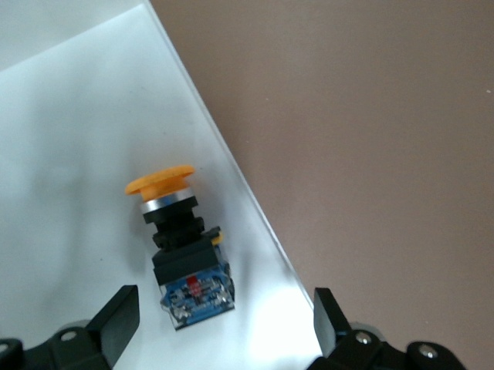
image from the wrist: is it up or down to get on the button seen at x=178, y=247 Up.
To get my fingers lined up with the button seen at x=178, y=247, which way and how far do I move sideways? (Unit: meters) Left 0.025 m.
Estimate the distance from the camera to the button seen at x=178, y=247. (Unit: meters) Roughly 0.151 m.
